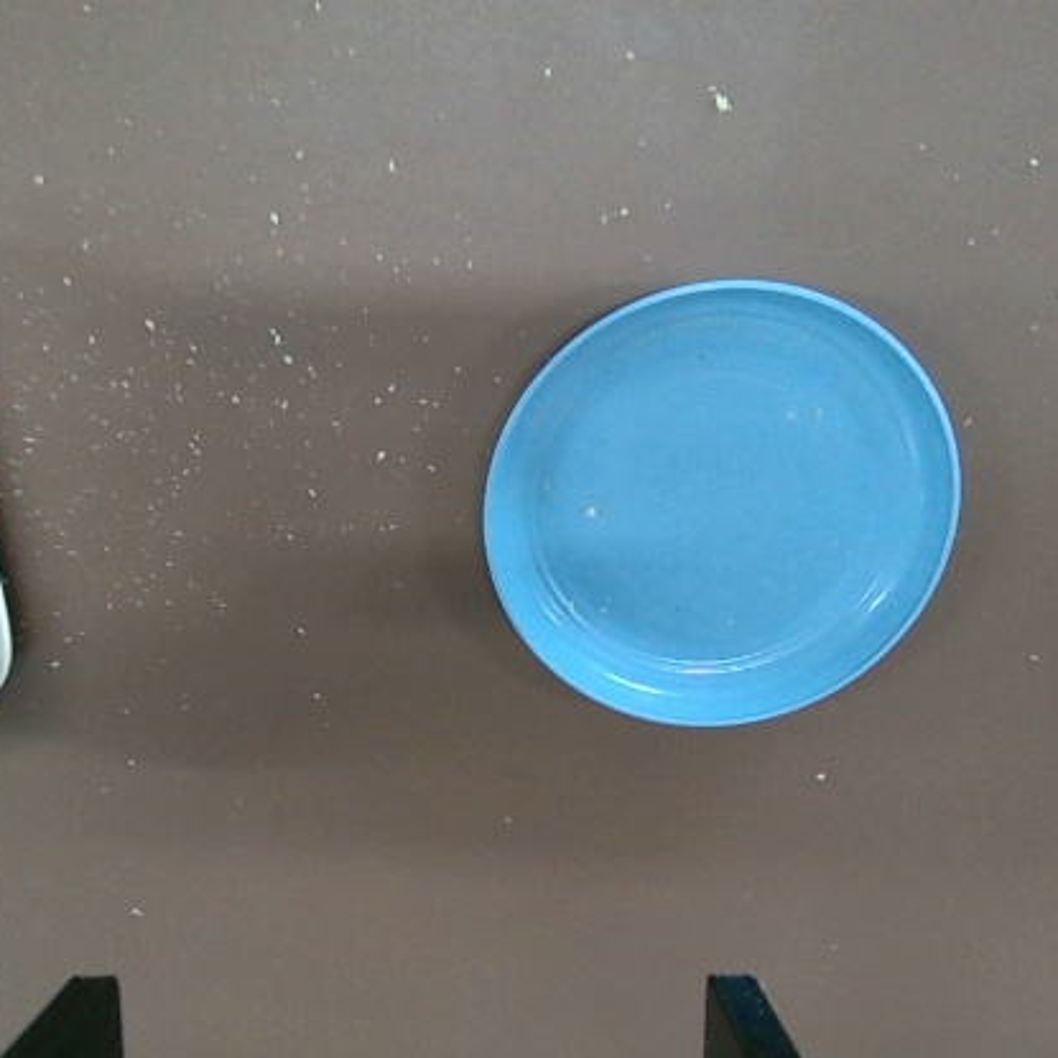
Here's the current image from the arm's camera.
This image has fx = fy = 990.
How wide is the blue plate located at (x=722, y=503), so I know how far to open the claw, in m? approx. 0.196 metres
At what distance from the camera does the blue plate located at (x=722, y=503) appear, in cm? approx. 43.1 centimetres
